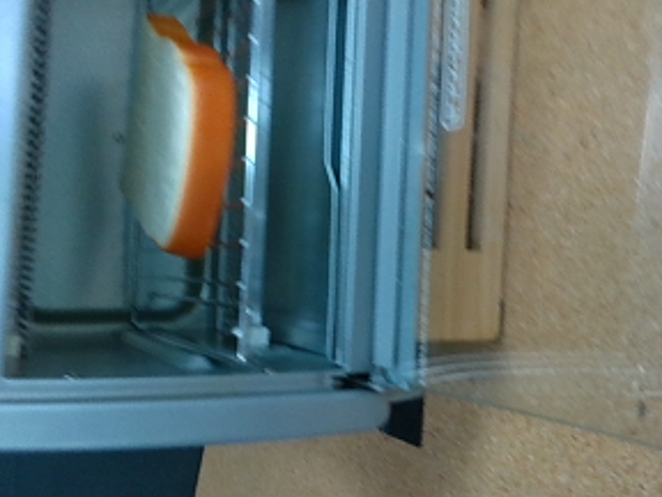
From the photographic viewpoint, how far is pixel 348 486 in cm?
48.0

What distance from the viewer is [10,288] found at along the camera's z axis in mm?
272

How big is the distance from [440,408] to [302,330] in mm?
88

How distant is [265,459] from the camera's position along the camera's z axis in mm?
609

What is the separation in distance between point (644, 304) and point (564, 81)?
10.9cm

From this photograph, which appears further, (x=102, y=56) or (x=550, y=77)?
(x=102, y=56)

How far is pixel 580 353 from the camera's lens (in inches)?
11.96

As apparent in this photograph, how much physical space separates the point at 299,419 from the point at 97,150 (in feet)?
0.927

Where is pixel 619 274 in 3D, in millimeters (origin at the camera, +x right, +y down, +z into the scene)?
(118, 11, 288)

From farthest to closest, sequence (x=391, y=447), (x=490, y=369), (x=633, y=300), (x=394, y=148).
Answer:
(x=391, y=447), (x=490, y=369), (x=394, y=148), (x=633, y=300)

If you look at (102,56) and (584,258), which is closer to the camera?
(584,258)

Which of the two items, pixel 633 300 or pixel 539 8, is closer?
pixel 633 300

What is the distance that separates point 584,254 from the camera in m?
0.304

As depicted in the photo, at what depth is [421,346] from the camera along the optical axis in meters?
0.298

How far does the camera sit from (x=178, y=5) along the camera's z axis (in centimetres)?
49.0

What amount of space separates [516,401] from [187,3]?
34.1 cm

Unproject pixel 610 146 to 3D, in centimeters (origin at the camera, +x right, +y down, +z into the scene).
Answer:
(11.7, -4.3, 29.6)

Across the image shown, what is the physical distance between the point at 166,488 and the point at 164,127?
22.03 inches

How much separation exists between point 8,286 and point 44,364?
0.175 ft

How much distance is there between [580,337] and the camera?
30.4cm

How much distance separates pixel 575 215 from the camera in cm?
31.0

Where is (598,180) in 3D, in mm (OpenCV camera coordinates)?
(114, -29, 300)

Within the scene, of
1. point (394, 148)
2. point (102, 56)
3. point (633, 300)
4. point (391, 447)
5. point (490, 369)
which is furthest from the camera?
point (102, 56)
